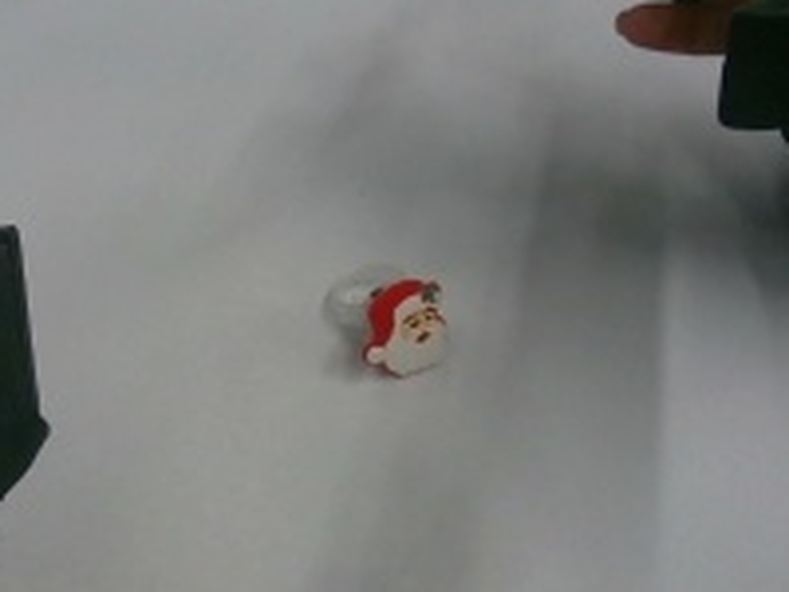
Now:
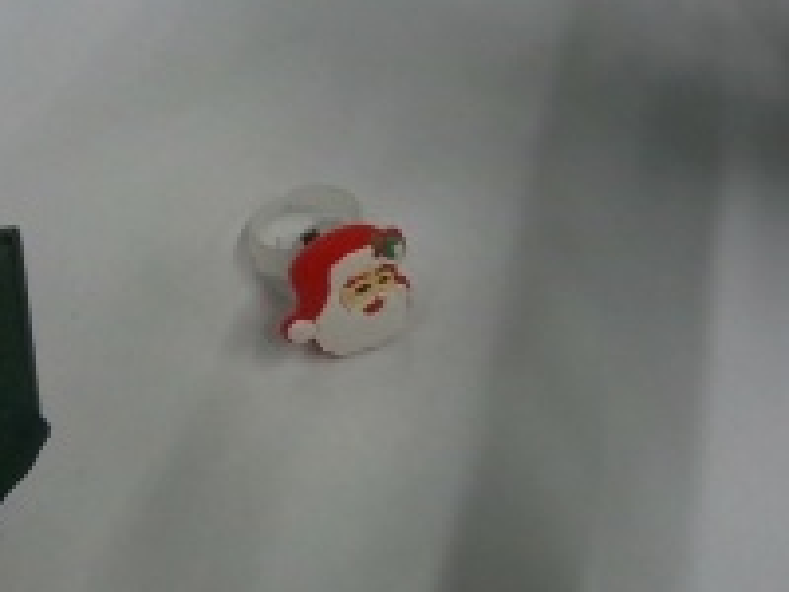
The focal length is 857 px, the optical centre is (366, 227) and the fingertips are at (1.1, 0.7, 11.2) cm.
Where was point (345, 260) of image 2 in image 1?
[403, 304]
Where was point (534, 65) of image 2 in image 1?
[520, 180]
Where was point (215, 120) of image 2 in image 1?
[297, 225]
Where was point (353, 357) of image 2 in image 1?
[411, 376]
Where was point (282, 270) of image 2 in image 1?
[359, 317]
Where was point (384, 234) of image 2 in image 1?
[428, 287]
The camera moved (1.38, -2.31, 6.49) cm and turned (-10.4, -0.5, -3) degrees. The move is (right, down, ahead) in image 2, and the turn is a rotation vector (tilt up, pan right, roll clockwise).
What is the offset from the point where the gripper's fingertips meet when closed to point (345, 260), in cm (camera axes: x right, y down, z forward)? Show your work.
Match in image 1: (403, 304)
Lens distortion: small
Corrected for the turn = (403, 304) rotated by (10.4, 0.5, 3) degrees = (411, 150)
Disparity in y = 150 - 260 = -110 px
Pixels from centre = 150 - 227 = -77 px
Depth = (focal length × move down - pixels from centre × move ahead) / disparity = (857 × (-2.31) - (-77) × 6.49) / (-110) = (-1979.67 - (-499.73)) / (-110) = -1479.94 / (-110) = 13.5 cm
Right of the camera = (x - centre x) × depth / focal length = (345 - 366) × 13.5 / 857 = -0.3 cm
Down from the camera = (y - centre y) × depth / focal length = (260 - 227) × 13.5 / 857 = 0.5 cm
From the fingertips = (right, down, depth) - fingertips = (-0.3, 0.5, 13.5) - (1.1, 0.7, 11.2) = (-1.4, -0.2, 2.3) cm
Between the fingers? no
